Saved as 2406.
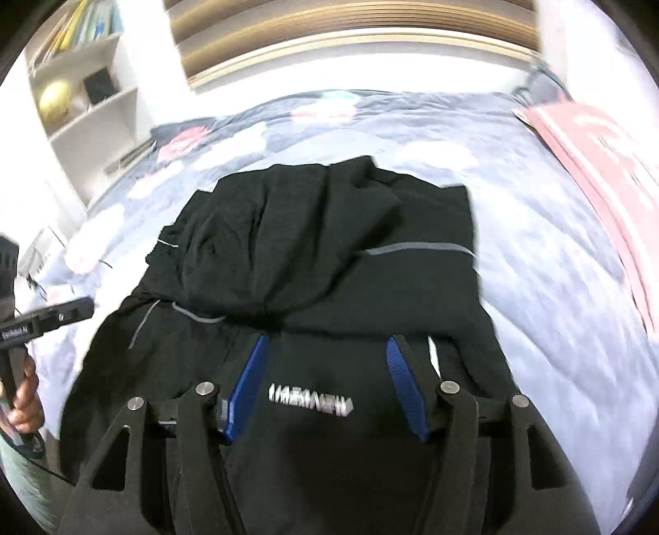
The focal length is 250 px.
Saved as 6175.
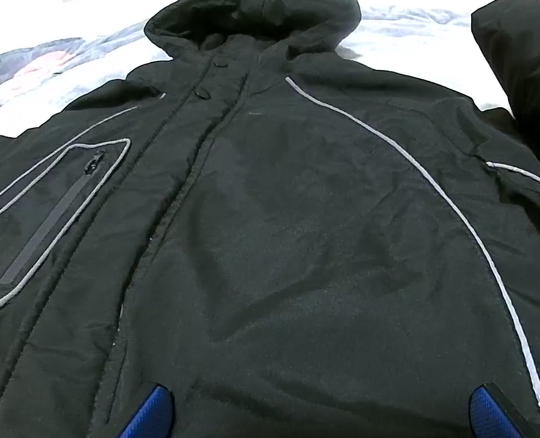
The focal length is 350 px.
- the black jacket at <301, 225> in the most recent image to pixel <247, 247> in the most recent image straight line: 0.025 m.
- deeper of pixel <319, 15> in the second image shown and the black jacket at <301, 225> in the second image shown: Pixel <319, 15> in the second image shown.
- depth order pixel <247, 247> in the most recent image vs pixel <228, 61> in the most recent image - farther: Pixel <228, 61> in the most recent image.
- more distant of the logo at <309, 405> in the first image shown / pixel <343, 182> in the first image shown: Pixel <343, 182> in the first image shown.
